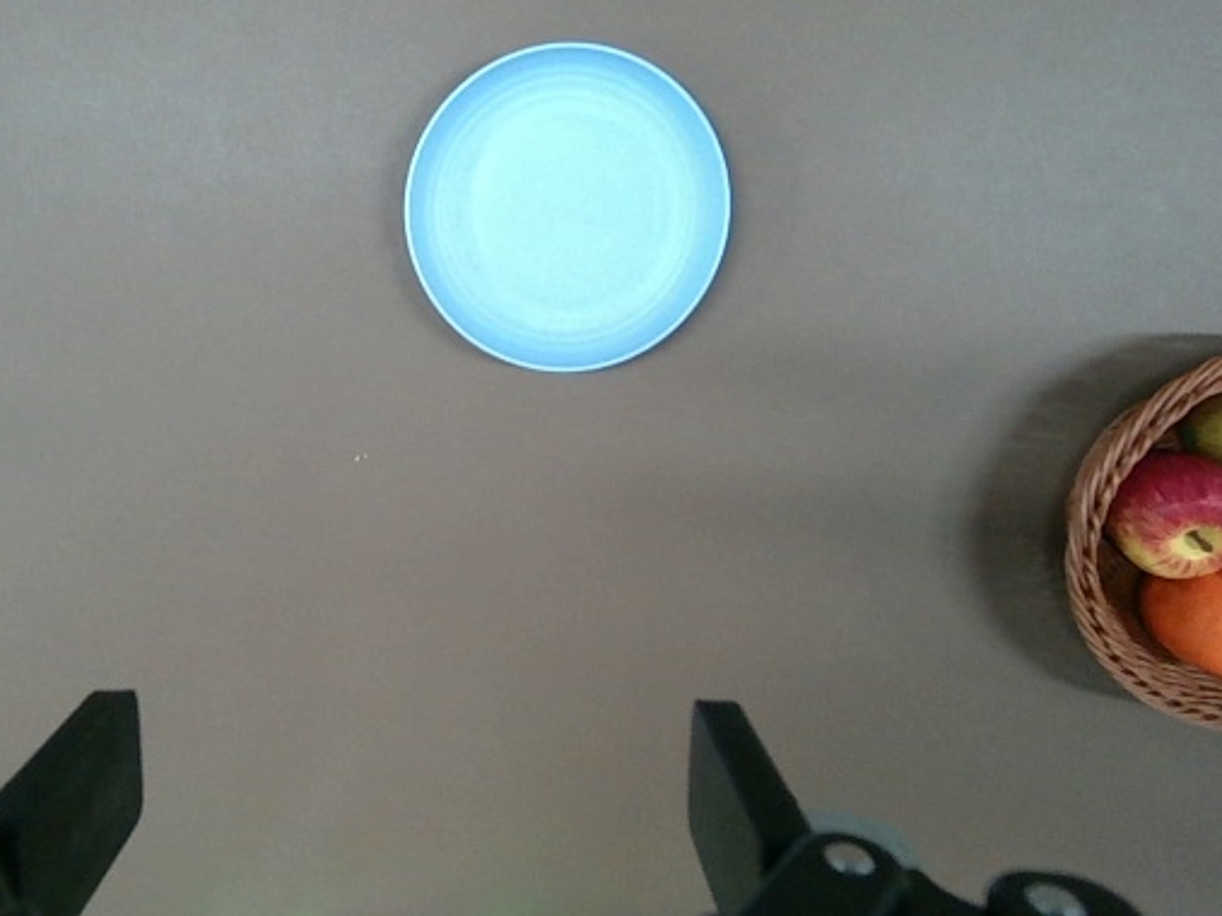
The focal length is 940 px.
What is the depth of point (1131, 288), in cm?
58.2
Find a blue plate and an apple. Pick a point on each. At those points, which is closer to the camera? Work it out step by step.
Blue plate: pixel (565, 210), depth: about 58.9 cm
Apple: pixel (1179, 512), depth: about 52.9 cm
Depths: 52.9 < 58.9
Closer: apple
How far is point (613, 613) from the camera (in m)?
0.645
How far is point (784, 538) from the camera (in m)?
0.628
